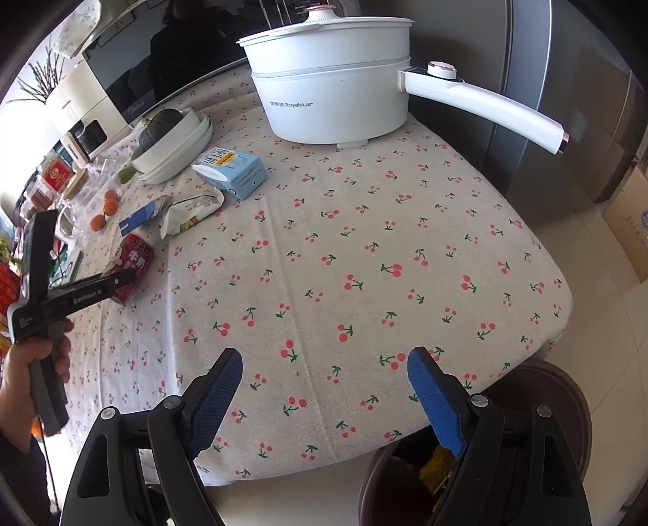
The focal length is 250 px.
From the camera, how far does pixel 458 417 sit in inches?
2.51

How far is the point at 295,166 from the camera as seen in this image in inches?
11.44

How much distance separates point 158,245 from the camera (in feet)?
0.941

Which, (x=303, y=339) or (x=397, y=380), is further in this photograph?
(x=303, y=339)

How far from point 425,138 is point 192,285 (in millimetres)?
347

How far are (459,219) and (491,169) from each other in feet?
0.788

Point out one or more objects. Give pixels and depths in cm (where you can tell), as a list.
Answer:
- brown trash bin [559,408]
- cherry tablecloth [365,263]: 20.7 cm

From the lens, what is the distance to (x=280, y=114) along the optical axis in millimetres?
262

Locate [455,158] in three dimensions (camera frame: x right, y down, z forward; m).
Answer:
(0.167, -0.162, 0.258)

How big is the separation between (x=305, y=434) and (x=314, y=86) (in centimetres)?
32.6

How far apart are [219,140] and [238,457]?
47.3 cm

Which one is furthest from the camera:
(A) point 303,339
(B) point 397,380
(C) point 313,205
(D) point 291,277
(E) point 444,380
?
(C) point 313,205

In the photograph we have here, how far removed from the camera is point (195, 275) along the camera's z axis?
0.233 meters

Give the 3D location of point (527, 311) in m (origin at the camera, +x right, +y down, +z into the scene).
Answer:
(0.169, 0.022, 0.158)

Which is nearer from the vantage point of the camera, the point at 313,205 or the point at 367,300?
the point at 367,300

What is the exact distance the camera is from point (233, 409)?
16.5 centimetres

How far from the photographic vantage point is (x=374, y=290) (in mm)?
194

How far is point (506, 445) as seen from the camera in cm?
5.4
